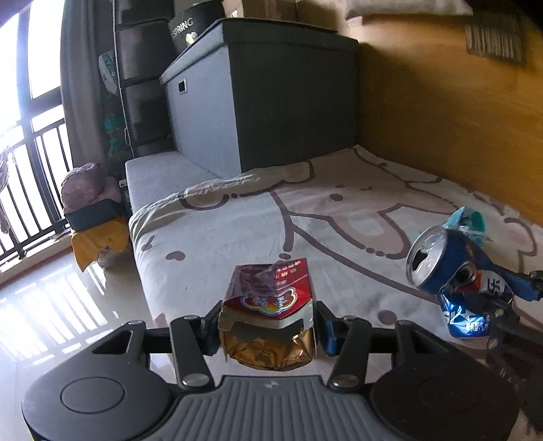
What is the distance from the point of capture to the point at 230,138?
485 mm

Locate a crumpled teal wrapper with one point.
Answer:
(469, 221)

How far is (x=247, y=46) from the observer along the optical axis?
0.366 meters

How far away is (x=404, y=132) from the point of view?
509 mm

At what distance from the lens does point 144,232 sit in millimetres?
380

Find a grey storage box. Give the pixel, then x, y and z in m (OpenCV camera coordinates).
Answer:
(271, 112), at (0.000, -0.276, 0.467)

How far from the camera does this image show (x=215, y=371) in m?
0.183

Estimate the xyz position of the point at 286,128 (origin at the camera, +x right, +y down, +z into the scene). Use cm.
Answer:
(3.3, -25.6, 50.3)

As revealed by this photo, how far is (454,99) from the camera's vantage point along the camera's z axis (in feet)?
1.183

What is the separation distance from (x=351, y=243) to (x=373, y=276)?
0.220 ft

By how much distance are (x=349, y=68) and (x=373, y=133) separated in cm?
18.9

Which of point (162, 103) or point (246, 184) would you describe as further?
point (162, 103)

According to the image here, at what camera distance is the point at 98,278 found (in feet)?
3.854

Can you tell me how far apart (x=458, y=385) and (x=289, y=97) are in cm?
55.1

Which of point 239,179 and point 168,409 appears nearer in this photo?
point 168,409

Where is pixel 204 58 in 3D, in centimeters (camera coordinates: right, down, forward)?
(-15.4, -43.0, 44.5)

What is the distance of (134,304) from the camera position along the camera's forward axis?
100.9 cm

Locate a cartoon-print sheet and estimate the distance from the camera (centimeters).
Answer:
(339, 217), 38.5 centimeters

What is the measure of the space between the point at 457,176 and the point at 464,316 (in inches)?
17.29

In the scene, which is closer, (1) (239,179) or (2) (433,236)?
(2) (433,236)
